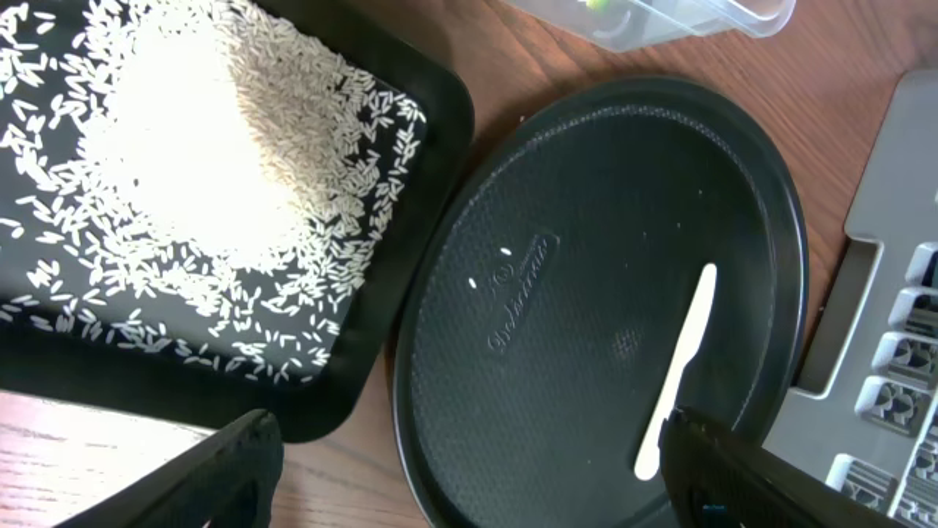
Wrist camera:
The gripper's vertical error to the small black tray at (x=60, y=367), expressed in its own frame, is 0.05 m down.
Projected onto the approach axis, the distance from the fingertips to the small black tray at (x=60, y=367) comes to 0.09 m.
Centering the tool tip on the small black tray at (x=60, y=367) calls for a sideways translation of 0.17 m to the left.
